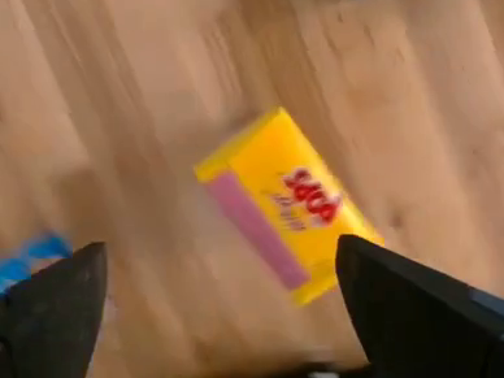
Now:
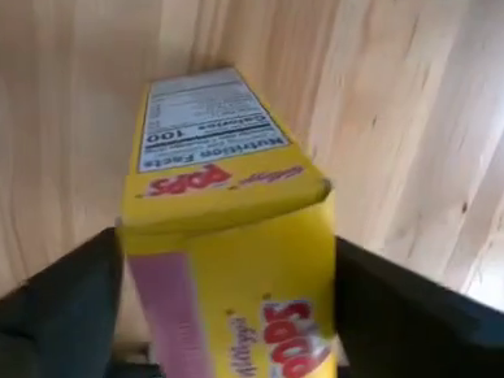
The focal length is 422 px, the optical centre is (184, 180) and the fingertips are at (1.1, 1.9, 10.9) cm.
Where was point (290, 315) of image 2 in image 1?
[299, 178]
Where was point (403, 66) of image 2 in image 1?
[377, 56]
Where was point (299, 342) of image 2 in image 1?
[317, 194]
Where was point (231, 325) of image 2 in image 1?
[273, 199]
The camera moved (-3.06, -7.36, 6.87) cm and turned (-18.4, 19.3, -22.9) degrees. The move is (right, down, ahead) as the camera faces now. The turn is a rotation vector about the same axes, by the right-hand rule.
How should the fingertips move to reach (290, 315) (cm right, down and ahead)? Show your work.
Same point in image 1: (299, 178)
Lens distortion: small
Corrected for the turn = (299, 178) rotated by (18.4, -19.3, 22.9) degrees = (177, 60)
Shift in y = 60 - 315 = -255 px
Pixels from centre = 60 - 180 = -120 px
Depth = (focal length * move down - pixels from centre * move ahead) / shift = (422 * (-7.36) - (-120) * 6.87) / (-255) = (-3105.92 - (-824.4)) / (-255) = -2281.52 / (-255) = 8.9 cm
Right of the camera = (x - centre x) * depth / focal length = (290 - 184) * 8.9 / 422 = 2.2 cm
Down from the camera = (y - centre y) * depth / focal length = (315 - 180) * 8.9 / 422 = 2.8 cm
Offset = (right, down, depth) - fingertips = (2.2, 2.8, 8.9) - (1.1, 1.9, 10.9) = (1.1, 0.9, -2.0) cm
Is that point where the fingertips would close? yes
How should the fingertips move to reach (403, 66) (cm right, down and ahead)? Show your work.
Same point in image 1: (377, 56)
Lens distortion: small
Corrected for the turn = (377, 56) rotated by (18.4, -19.3, 22.9) degrees = (297, -21)
Shift in x = 297 - 403 = -106 px
Pixels from centre = 297 - 184 = 113 px
Depth = (focal length * move right - pixels from centre * move ahead) / shift = (422 * (-3.06) - 113 * 6.87) / (-106) = (-1291.32 - 776.31) / (-106) = -2067.63 / (-106) = 19.5 cm
Right of the camera = (x - centre x) * depth / focal length = (403 - 184) * 19.5 / 422 = 10.1 cm
Down from the camera = (y - centre y) * depth / focal length = (66 - 180) * 19.5 / 422 = -5.3 cm
Offset = (right, down, depth) - fingertips = (10.1, -5.3, 19.5) - (1.1, 1.9, 10.9) = (9.0, -7.2, 8.6) cm
Is that point where the fingertips would close? no
